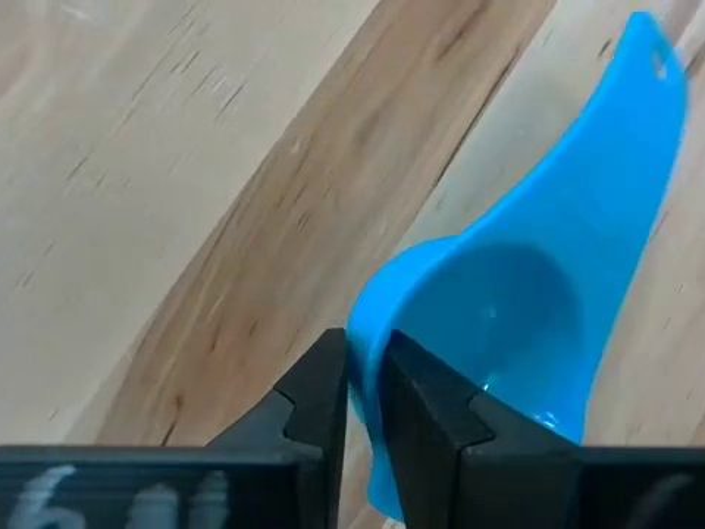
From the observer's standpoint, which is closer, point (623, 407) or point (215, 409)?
point (215, 409)

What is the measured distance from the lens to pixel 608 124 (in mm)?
141

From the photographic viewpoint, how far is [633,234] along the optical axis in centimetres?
14.8

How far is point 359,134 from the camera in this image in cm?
13.4

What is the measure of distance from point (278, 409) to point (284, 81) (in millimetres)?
92

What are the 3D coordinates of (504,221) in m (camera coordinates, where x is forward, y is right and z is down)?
(0.121, 0.037, -0.011)

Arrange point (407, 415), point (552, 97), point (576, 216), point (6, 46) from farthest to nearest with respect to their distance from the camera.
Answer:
point (552, 97) > point (576, 216) > point (6, 46) > point (407, 415)

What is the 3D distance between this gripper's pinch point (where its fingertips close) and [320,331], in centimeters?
2.5

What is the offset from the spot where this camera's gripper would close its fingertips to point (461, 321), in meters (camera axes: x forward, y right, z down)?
(0.014, 0.025, -0.005)

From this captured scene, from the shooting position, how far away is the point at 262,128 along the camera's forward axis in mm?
125

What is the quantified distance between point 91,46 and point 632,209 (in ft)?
0.510

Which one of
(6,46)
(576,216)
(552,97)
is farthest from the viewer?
(552,97)

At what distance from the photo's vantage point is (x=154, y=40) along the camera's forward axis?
0.381 ft

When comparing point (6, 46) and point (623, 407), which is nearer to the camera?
point (6, 46)

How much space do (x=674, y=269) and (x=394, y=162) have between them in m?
0.110

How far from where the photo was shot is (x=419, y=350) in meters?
0.094

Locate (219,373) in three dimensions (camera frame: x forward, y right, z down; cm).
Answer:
(12.3, -3.5, 2.9)

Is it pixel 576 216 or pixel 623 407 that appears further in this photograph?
pixel 623 407

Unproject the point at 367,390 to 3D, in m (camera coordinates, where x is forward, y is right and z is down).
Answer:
(0.095, 0.003, 0.025)

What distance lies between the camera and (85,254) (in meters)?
0.112

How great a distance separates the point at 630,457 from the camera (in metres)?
0.037

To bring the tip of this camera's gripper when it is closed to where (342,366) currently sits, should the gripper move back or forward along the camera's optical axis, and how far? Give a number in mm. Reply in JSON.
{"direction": "back", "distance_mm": 26}

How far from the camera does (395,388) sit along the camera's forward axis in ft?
0.286

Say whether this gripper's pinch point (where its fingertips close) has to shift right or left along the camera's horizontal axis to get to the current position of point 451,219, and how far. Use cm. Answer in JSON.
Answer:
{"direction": "right", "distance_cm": 2.6}

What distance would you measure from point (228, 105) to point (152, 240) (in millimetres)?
40

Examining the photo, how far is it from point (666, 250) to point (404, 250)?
0.322 feet
